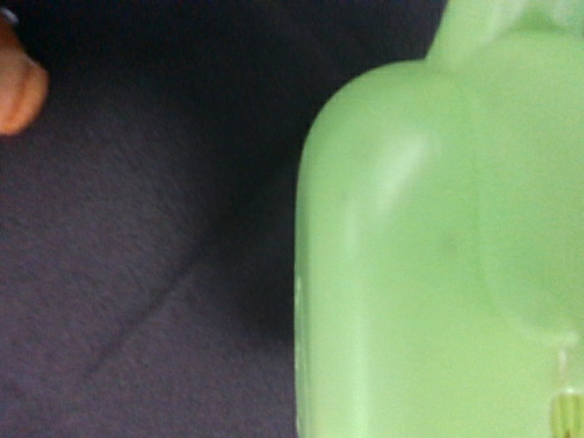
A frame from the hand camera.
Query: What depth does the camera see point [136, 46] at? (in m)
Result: Roughly 0.210 m from the viewpoint.
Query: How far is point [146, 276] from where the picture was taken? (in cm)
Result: Its depth is about 21.1 cm.
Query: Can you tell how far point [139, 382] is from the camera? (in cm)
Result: I'd say 21.2 cm.
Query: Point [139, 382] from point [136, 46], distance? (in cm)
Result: Straight line: 12.7 cm.
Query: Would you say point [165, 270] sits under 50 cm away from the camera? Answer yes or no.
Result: yes
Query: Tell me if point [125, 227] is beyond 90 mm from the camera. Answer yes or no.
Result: yes
